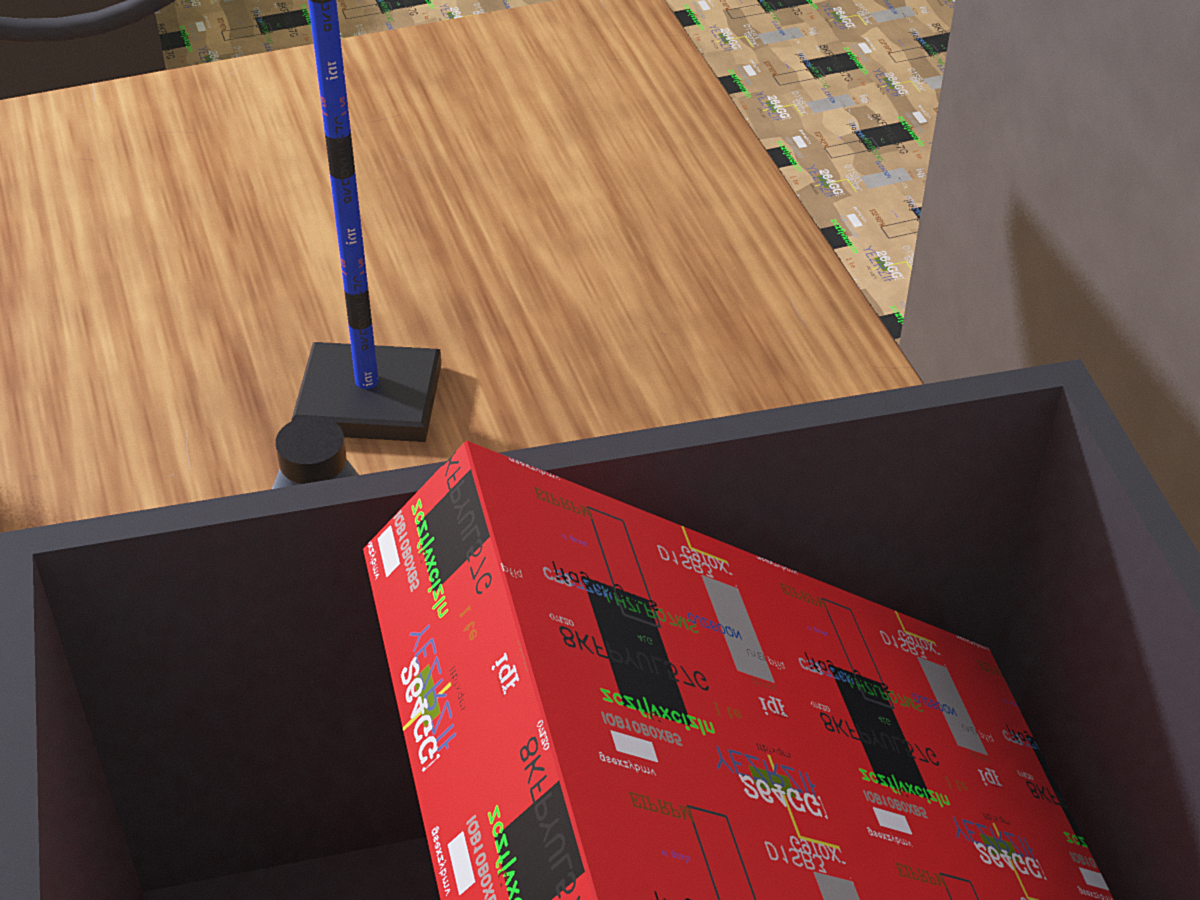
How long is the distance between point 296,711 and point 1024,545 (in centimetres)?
29.9

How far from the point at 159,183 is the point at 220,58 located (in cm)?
167.4

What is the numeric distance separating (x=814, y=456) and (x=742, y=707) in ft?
0.430

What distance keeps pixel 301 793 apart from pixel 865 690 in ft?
0.815

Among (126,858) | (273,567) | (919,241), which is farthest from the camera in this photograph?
(919,241)

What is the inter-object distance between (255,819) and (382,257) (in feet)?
1.362

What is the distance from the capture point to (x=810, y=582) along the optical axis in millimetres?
677

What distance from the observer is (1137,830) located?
0.684m

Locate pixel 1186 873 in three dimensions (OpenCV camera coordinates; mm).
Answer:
(207, 149, 650)

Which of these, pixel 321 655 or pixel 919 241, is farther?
pixel 919 241

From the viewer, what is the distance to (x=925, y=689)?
0.682 meters

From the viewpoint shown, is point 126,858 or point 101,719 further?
point 126,858

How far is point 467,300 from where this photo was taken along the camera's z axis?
3.459 ft

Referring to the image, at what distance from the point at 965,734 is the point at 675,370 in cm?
37.8

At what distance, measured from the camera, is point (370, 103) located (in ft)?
3.904

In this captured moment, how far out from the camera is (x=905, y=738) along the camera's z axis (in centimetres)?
64.5

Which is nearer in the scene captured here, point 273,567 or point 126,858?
point 273,567

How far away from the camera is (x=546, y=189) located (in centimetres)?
112.7

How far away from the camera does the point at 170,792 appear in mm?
737

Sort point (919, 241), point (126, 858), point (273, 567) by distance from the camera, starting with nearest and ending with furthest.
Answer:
point (273, 567) → point (126, 858) → point (919, 241)

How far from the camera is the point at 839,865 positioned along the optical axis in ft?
1.837

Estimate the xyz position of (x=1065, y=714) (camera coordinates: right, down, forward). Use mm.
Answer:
(186, 106, 734)

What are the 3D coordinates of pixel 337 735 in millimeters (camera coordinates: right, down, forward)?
(-105, 114, 735)
